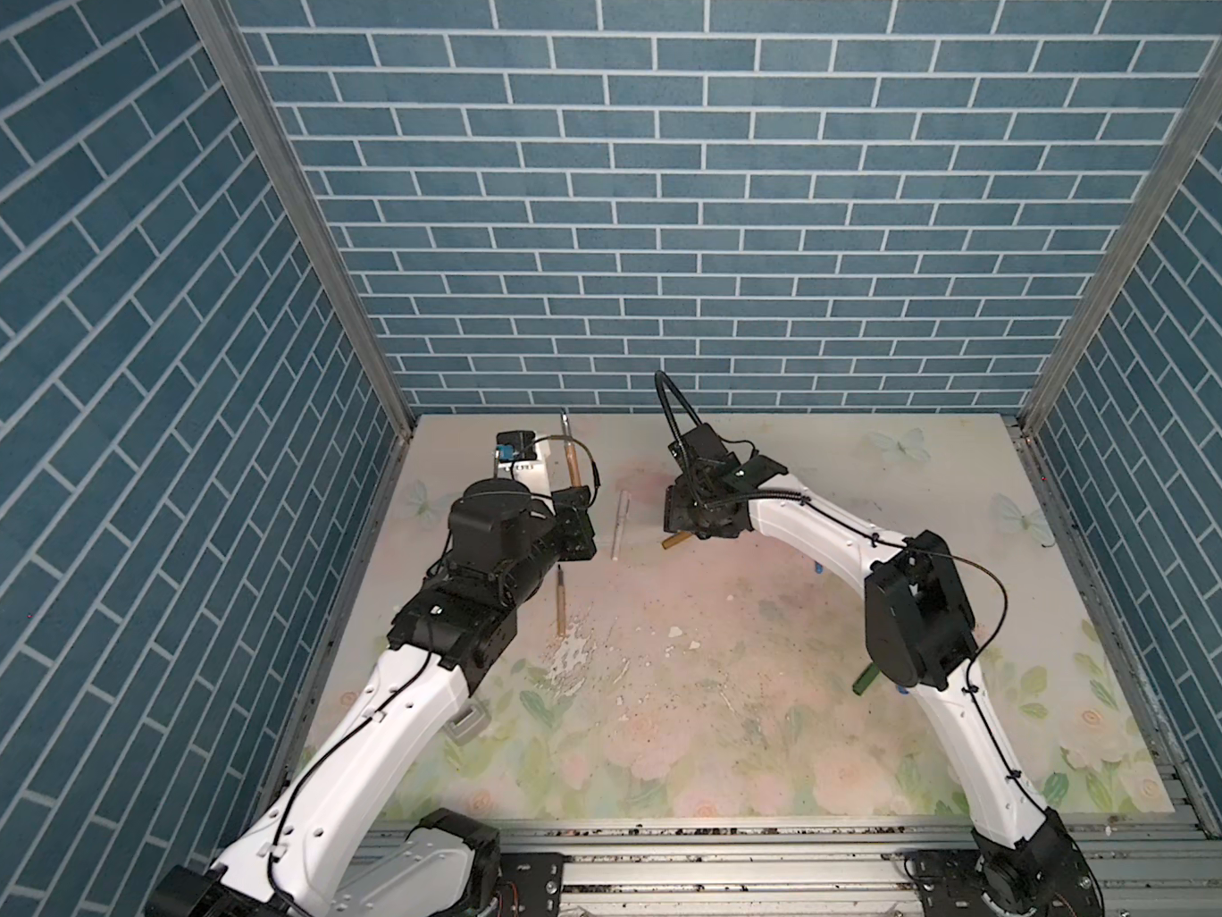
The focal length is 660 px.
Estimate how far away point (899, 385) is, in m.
1.210
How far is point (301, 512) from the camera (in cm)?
94.5
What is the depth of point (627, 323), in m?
1.115
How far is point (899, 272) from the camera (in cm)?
103.6
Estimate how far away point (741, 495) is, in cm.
73.6
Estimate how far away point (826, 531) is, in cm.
67.0
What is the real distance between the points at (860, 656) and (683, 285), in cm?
62.9
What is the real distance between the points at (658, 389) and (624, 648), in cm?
38.1
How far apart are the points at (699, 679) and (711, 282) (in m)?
0.607
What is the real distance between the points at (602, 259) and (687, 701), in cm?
66.4
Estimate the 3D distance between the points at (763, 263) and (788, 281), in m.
0.057
